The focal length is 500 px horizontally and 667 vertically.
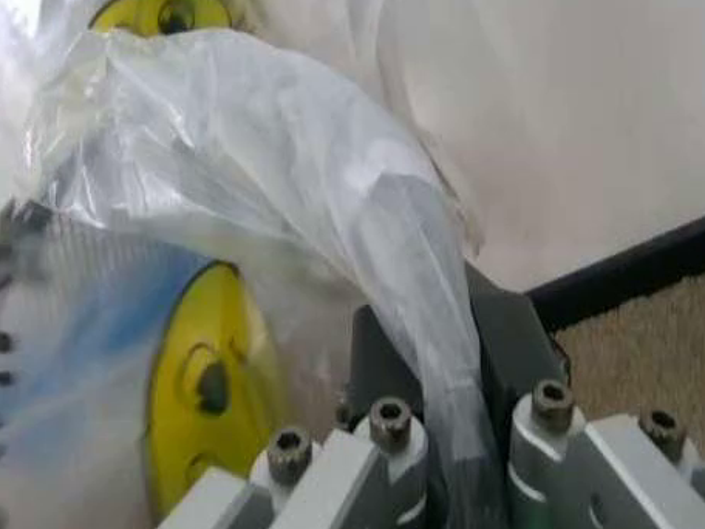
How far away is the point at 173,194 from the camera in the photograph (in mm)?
146

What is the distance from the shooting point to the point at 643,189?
1.406ft

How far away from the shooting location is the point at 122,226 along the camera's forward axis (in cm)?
15.9

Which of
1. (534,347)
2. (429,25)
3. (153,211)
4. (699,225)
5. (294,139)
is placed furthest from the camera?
(699,225)

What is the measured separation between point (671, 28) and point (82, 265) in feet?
1.31

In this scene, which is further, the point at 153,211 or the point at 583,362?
the point at 583,362

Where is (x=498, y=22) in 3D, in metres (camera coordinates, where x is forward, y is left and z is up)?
(0.368, -0.108, 0.133)

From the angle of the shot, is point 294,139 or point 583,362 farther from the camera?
point 583,362

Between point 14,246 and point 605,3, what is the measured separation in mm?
374

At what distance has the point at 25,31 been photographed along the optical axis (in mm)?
346

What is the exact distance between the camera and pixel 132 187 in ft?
0.50

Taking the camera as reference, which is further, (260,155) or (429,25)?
(429,25)

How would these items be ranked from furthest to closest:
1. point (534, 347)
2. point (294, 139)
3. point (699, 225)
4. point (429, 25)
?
1. point (699, 225)
2. point (429, 25)
3. point (294, 139)
4. point (534, 347)

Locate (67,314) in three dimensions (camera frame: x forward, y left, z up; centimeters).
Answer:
(16.6, 9.3, -1.2)

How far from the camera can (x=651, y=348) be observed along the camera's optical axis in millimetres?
455

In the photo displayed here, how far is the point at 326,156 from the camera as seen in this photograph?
0.395ft

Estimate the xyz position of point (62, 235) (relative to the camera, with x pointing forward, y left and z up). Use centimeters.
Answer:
(16.9, 9.5, 0.7)

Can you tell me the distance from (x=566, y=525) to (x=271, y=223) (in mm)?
90

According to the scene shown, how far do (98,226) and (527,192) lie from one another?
363mm

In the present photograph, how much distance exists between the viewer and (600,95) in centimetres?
38.9

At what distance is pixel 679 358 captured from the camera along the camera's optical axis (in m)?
0.44

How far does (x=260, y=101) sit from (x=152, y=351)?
7.6 cm

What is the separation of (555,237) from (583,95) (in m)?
0.11
